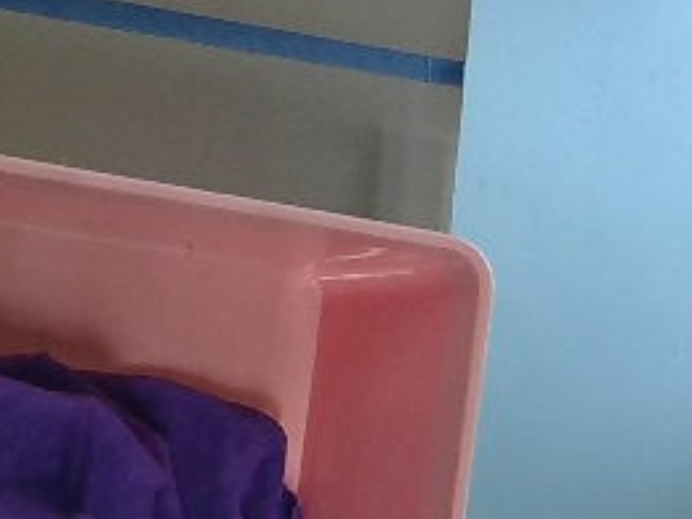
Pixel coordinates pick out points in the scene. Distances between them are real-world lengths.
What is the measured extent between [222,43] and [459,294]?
0.136m

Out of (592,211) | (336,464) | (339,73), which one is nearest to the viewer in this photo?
(336,464)

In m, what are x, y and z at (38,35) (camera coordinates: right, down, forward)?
(-0.106, -0.078, 0.415)

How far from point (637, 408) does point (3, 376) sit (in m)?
1.178

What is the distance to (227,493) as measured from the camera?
41.6 centimetres

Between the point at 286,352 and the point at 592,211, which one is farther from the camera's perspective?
the point at 592,211

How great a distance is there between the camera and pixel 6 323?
408mm

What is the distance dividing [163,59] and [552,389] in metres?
1.073

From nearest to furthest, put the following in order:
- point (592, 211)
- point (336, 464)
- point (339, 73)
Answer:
point (336, 464), point (339, 73), point (592, 211)

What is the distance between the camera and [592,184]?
1.467m

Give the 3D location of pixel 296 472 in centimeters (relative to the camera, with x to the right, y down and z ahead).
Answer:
(-1.8, 7.6, 45.0)

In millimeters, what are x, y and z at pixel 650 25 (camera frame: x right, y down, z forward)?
(357, -279, 1499)

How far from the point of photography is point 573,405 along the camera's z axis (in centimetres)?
145.1

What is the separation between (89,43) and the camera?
42.2cm

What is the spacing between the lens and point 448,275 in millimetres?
378

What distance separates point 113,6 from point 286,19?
66 millimetres

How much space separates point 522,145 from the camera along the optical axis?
1.437 meters

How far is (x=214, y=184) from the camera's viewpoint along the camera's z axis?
44.1cm

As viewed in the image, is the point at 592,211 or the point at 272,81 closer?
the point at 272,81

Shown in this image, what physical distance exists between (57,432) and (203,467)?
2.32 inches

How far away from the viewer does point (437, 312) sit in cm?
38.4

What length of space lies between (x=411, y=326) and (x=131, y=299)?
0.323ft
